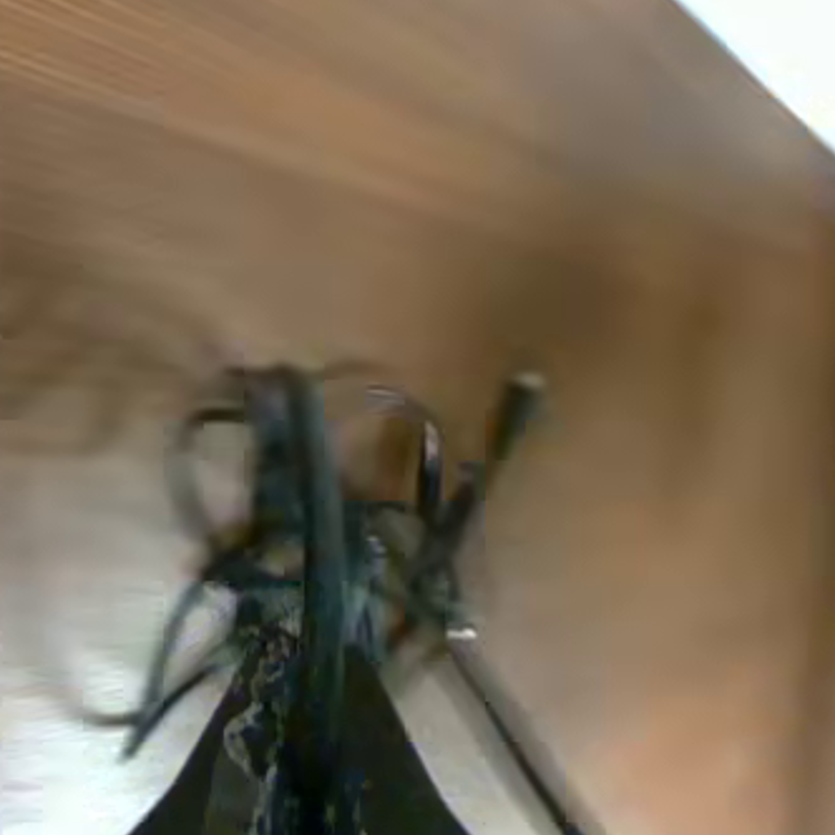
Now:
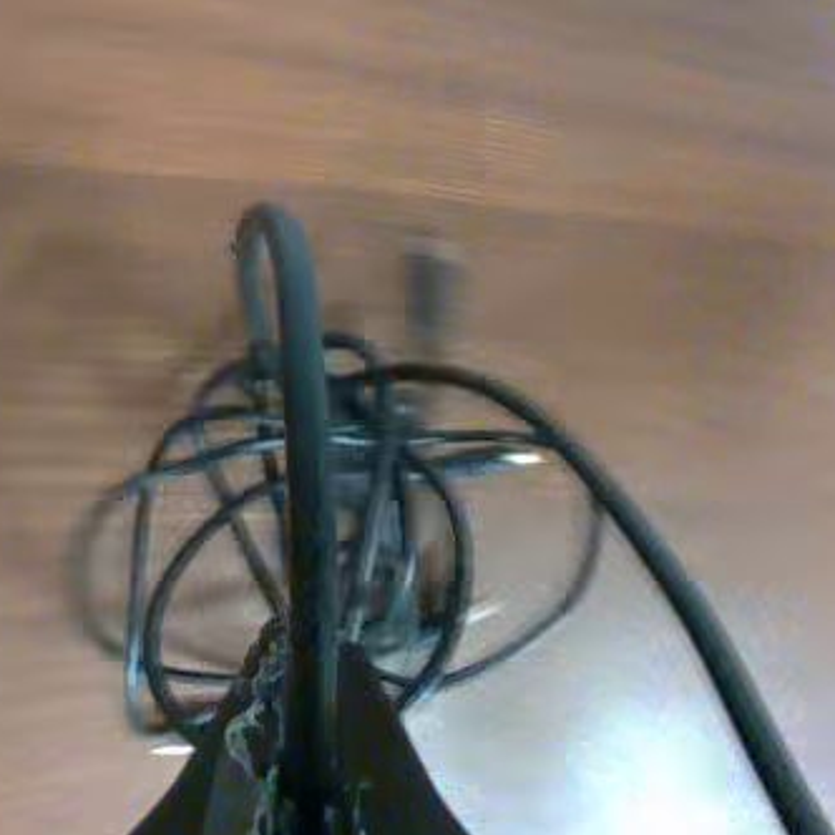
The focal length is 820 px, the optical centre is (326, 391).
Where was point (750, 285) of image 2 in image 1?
[512, 297]
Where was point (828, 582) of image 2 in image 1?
[536, 581]
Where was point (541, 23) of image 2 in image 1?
out of view
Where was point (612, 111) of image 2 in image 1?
[420, 98]
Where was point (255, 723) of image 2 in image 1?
on the gripper
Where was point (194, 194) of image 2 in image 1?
out of view
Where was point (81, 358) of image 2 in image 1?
out of view
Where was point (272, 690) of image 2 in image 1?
on the gripper
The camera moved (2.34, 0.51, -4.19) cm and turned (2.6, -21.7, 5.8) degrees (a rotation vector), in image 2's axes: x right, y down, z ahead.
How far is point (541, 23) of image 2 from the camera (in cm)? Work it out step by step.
In image 1: out of view, so can't triangulate
Estimated depth ≈ 30.3 cm
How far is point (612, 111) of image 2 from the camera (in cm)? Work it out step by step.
In image 1: (420, 98)
Lens distortion: small
Without the rotation = (420, 98) rotated by (-2.6, 21.7, -5.8) degrees = (728, 82)
Disparity in x = 728 − 612 = 116 px
Pixels from centre = 728 − 326 = 402 px
Depth = (focal length × move right − pixels from centre × move ahead) ÷ disparity = (820 × 2.34 − 402 × (-4.19)) ÷ 116 = (1918.8 − (-1684.38)) ÷ 116 = 3603.18 ÷ 116 = 31.1 cm
